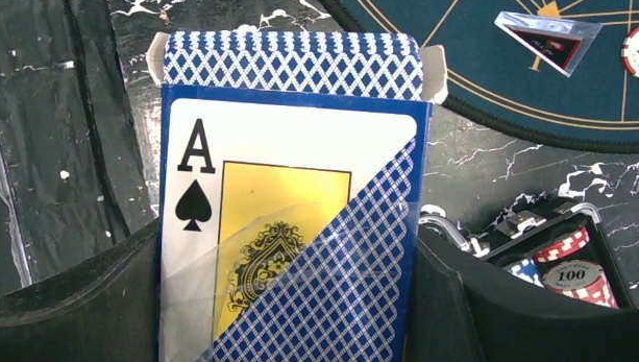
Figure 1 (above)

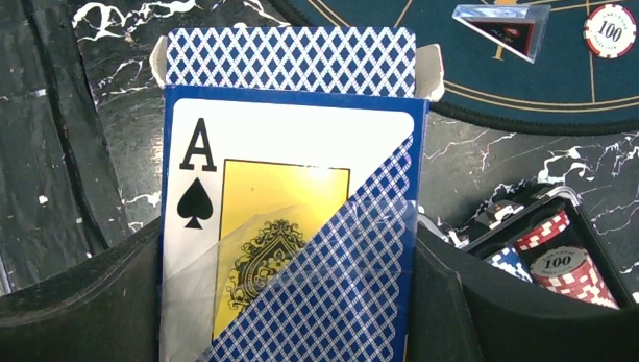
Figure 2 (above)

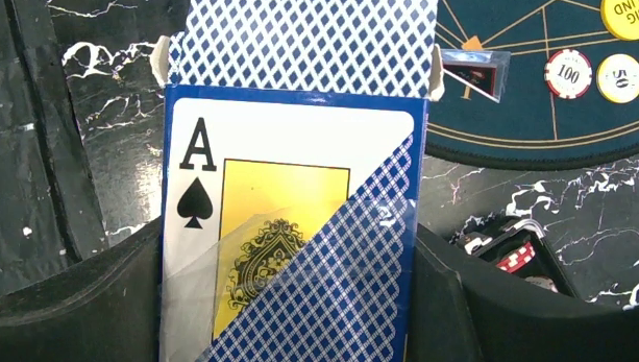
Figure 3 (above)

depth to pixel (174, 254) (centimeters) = 11.1
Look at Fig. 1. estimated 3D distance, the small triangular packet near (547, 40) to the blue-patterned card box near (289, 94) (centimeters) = 27.0
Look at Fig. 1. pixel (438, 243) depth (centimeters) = 11.1
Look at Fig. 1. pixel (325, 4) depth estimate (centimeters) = 31.4
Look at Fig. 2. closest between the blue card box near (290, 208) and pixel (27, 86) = blue card box near (290, 208)
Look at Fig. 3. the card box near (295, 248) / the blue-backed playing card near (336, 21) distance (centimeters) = 5.6
